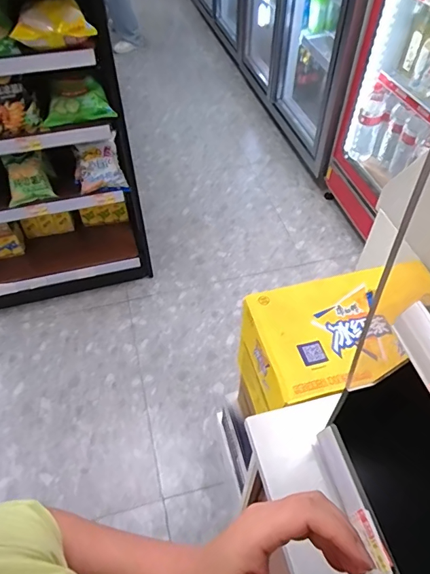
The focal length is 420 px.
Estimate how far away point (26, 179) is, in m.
1.431
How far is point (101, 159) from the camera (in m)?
1.442
